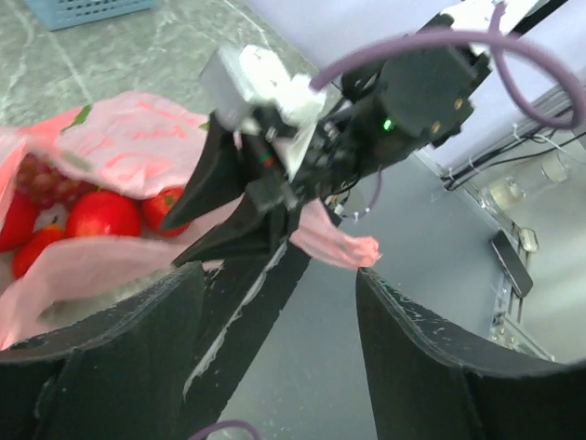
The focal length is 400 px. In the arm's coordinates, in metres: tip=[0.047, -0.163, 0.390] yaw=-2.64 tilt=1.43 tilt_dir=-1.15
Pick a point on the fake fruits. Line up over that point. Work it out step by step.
Fake fruits: pixel (98, 212)
Spot straight below the gripper: (118, 389)
Offset right in the picture ≈ -0.068 m
Offset up in the picture ≈ 0.151 m
Picture right, in the arm's axes = (cos(yaw), sin(yaw)) = (cos(-2.64), sin(-2.64)) = (-0.877, -0.481)
Picture up, in the arm's axes = (-sin(yaw), cos(yaw)) = (0.481, -0.877)
Move = offset right · picture right + offset up · picture up = -0.068 · (-0.877, -0.481) + 0.151 · (0.481, -0.877) = (0.132, -0.100) m
Goal = tip + move = (0.047, -0.163) + (0.132, -0.100) = (0.179, -0.263) m
Length of the move = √(0.132² + (-0.100)²) = 0.166 m
Already lined up (within 0.02 m)? 0.166 ≥ 0.02, so no
